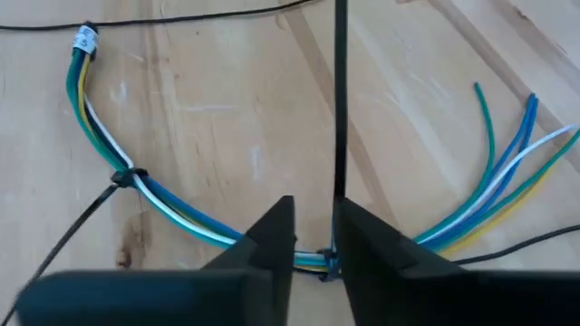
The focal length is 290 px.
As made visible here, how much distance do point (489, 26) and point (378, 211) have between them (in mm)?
174

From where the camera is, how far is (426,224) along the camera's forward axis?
14.9cm

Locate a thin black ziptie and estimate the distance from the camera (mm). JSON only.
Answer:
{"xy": [340, 100], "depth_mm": 184}

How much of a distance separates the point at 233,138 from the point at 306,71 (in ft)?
0.224

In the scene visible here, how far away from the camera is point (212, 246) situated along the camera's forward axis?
144mm

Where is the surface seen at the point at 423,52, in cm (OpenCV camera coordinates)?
(9.4, -7.7, 20.3)

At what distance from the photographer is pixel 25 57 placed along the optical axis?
0.646ft

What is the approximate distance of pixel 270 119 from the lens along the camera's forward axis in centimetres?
17.8

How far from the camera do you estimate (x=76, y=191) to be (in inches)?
6.12

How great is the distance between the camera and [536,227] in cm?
14.8

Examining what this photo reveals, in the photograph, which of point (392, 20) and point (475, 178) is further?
point (392, 20)

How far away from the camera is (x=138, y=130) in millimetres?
173

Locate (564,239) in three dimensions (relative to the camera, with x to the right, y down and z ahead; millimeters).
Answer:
(138, 39, 146)

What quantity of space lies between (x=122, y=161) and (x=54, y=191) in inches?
1.52

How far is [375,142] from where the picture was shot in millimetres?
171

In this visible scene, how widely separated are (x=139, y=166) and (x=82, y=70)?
0.259 feet

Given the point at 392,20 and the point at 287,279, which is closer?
the point at 287,279

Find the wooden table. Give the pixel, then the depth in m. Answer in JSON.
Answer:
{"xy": [235, 118], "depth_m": 0.178}

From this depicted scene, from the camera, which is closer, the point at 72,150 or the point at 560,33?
the point at 72,150
